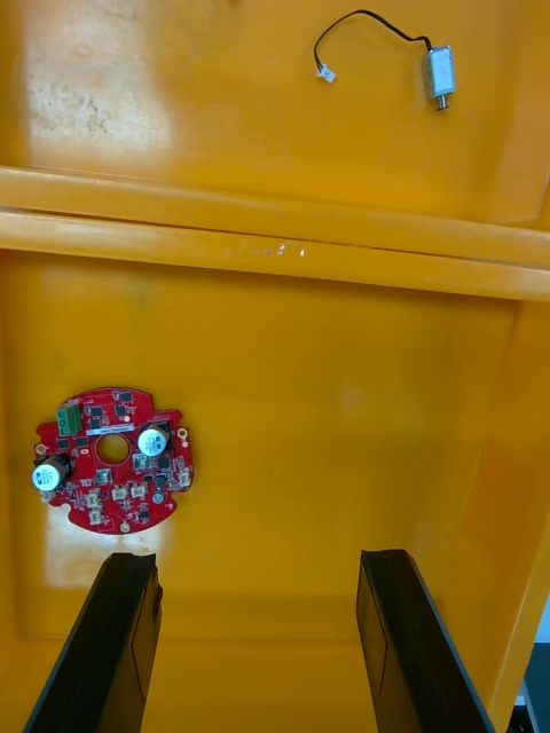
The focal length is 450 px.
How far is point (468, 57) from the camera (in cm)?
23.1
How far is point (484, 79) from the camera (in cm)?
23.4
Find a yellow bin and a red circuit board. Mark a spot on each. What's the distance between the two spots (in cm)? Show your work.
Yellow bin: pixel (348, 316), depth ≈ 26.4 cm
Red circuit board: pixel (94, 495), depth ≈ 26.3 cm
Difference in the image plane ≈ 18.2 cm
Depth difference = 26.4 − 26.3 = 0.1 cm
Straight-line distance = √(difference in the image plane² + depth difference²) = √(18.2² + 0.1²) = 18.2 cm
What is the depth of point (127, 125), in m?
0.228
